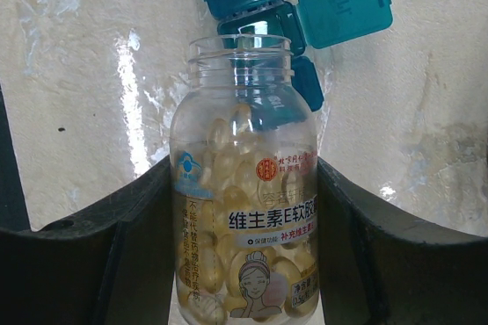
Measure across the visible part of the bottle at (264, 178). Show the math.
Real size ~ 4.5 cm
Edges: (173, 180), (316, 178)
Size in the image = sqrt((316 - 173)**2 + (180 - 178)**2) = 143 px
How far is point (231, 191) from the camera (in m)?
0.098
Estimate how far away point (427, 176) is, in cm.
21.0
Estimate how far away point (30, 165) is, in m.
0.186
